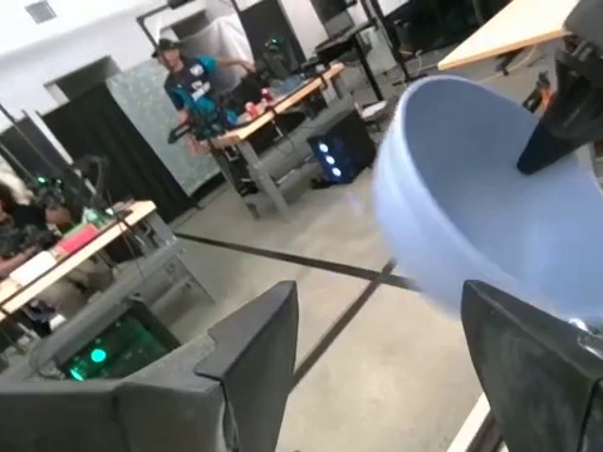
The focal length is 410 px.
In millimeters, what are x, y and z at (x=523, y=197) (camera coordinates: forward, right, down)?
(232, 133, -17)

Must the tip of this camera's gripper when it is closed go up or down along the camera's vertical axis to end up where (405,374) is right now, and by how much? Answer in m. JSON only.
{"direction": "down", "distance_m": 0.498}

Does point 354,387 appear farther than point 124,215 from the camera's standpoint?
No

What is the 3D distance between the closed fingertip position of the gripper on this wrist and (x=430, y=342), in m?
1.448

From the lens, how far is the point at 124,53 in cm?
359.1

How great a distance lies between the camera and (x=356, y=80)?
12.563ft

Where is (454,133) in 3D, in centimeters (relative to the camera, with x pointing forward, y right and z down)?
(22.8, 8.8, -5.3)

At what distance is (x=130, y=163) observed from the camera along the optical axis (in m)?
3.675

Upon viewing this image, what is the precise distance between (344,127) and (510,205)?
2.808 metres

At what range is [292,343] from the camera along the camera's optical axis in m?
0.098

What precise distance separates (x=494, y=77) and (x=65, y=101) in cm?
346.3

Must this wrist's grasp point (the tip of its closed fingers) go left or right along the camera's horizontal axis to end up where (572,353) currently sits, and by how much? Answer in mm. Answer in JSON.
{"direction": "right", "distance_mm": 23}

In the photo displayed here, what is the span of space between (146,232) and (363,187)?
1420 mm

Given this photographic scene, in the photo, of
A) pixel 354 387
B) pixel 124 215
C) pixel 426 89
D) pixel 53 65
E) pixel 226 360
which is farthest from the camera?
pixel 53 65

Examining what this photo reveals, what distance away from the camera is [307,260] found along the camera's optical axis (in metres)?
2.429

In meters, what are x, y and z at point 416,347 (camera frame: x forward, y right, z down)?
(1.448, 0.422, 0.444)

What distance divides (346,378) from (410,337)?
0.288 metres

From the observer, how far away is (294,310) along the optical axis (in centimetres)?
10.2

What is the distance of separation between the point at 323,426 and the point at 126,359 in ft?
3.931

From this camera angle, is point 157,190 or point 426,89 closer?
point 426,89

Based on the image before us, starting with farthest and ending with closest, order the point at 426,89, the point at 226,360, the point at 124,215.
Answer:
the point at 124,215 > the point at 426,89 > the point at 226,360

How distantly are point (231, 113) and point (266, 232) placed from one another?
892 millimetres

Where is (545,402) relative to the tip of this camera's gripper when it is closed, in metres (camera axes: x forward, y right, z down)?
(-0.043, 0.021, 0.010)

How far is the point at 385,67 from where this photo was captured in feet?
13.040

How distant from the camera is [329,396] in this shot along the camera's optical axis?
149.0 centimetres

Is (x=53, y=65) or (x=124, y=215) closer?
(x=124, y=215)

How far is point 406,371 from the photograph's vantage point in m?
1.384
